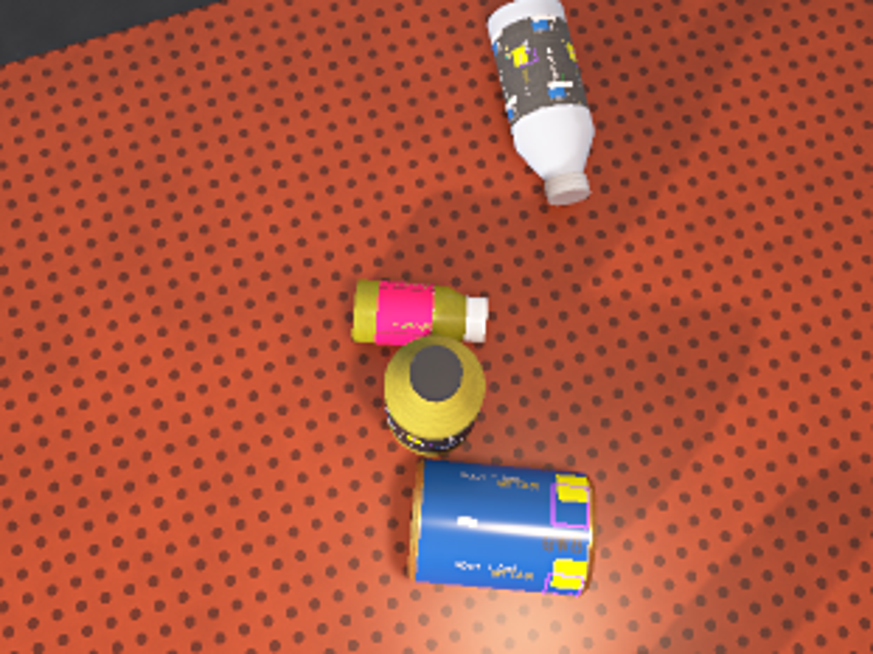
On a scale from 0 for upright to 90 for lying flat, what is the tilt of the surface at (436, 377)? ~89°
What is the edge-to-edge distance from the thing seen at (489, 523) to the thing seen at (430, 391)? ~0.7 cm
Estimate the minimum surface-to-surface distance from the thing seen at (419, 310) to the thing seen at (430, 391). ~0.9 cm
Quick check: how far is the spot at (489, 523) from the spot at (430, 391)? ~9.9 cm
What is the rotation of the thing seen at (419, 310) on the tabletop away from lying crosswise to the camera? ~4°
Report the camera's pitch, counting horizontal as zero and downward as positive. ~77°
